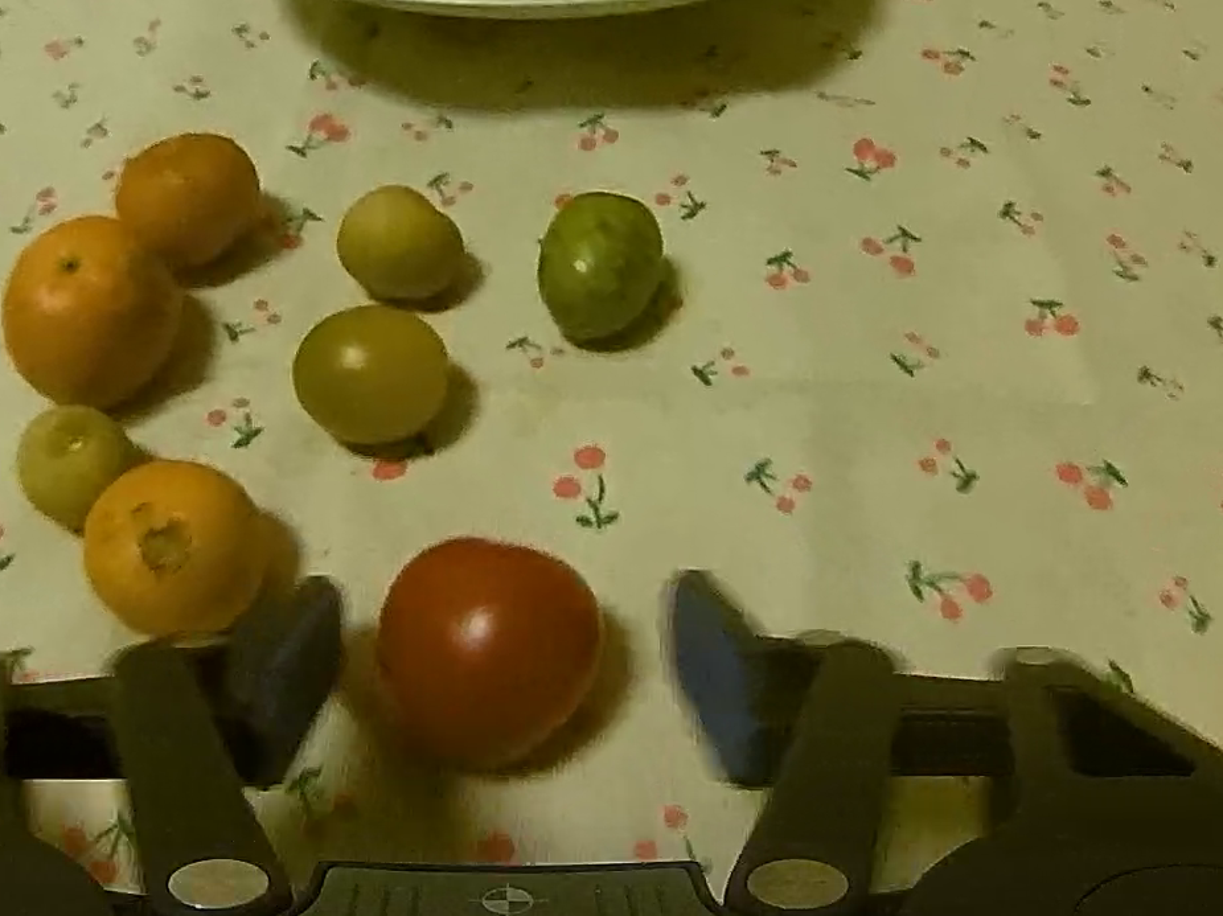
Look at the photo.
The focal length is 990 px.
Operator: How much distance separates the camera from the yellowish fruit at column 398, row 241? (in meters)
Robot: About 0.22 m.
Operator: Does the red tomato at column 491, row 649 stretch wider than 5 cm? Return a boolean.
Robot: False
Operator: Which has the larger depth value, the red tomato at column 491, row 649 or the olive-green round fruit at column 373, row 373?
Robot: The olive-green round fruit is further away.
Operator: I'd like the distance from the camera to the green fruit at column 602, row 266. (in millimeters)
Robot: About 209 mm from the camera.
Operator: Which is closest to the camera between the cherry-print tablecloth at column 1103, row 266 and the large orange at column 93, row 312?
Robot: The large orange is in front.
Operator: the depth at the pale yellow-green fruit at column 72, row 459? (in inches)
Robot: 7 in, roughly.
